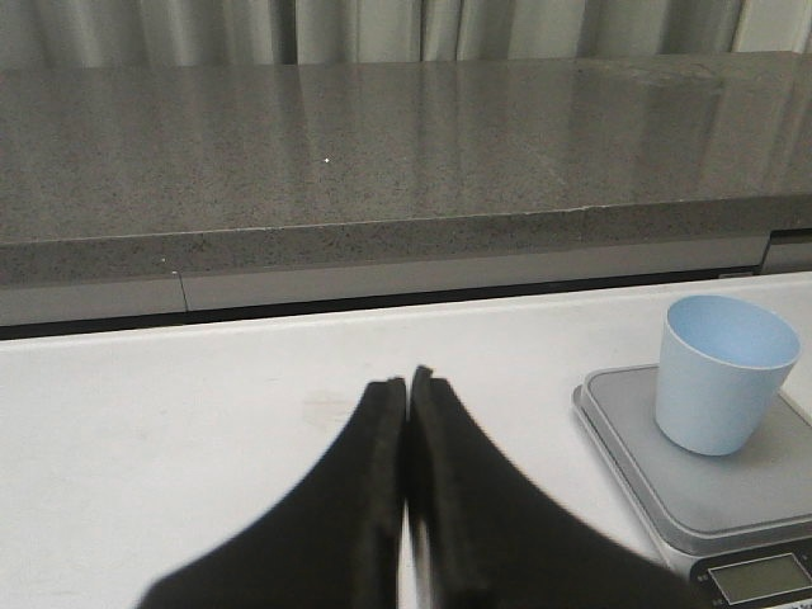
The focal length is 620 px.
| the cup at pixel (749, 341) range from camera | 40 cm |
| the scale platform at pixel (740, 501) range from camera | 37 cm |
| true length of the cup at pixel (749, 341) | 10 cm |
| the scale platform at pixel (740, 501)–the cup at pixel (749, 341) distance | 10 cm |
